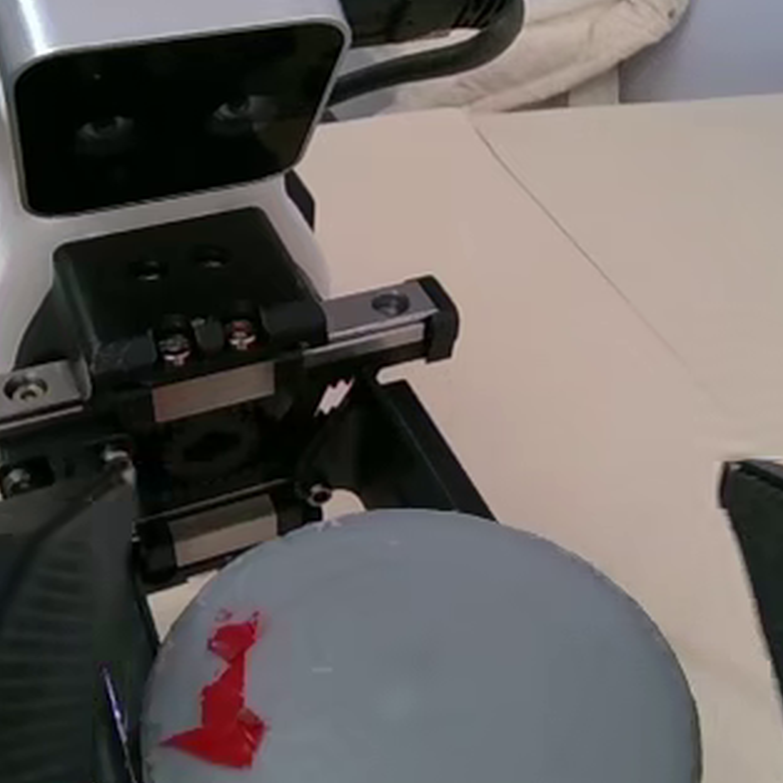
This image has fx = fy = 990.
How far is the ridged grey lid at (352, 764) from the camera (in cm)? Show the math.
True size ≈ 4.8 cm
Edges: (143, 764), (701, 764)
Apparent size = 701 - 143 = 558 px
Distance = focal length * true size / apparent size = 990 * 4.8 / 558 = 8.5 cm
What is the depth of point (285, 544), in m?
0.101
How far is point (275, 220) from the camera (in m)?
0.164
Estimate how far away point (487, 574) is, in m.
0.099
